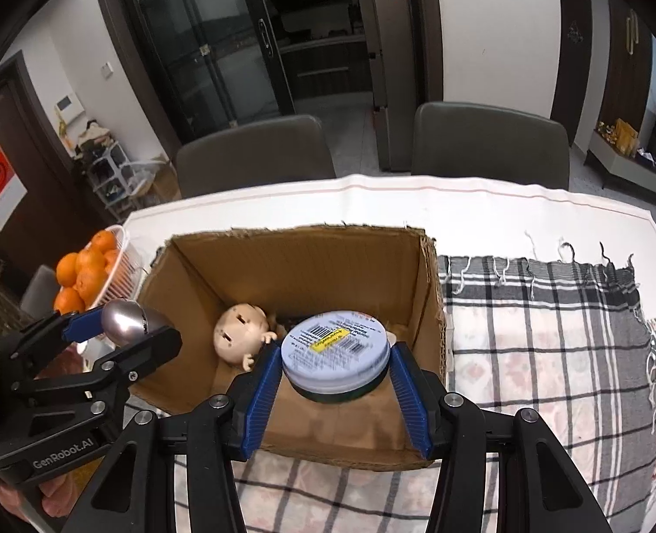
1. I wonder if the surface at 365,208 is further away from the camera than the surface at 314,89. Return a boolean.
False
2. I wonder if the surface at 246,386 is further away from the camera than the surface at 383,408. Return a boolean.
False
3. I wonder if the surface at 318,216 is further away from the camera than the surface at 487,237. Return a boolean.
True
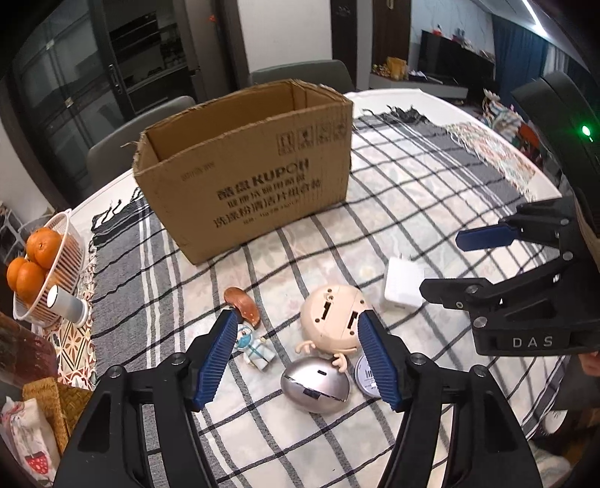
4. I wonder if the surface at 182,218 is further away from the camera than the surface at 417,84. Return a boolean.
False
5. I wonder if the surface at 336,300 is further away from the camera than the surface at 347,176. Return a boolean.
False
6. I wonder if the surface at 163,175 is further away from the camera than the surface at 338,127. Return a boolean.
False
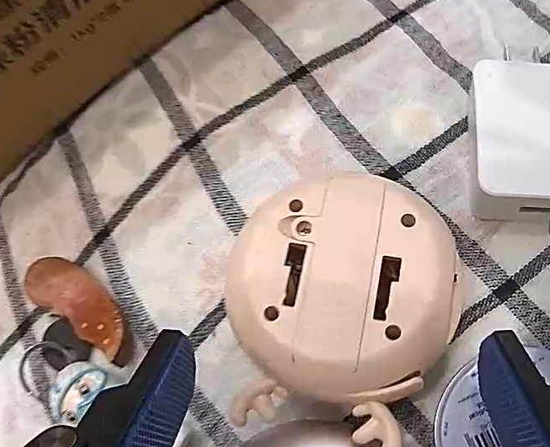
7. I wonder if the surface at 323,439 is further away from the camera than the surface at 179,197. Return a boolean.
False
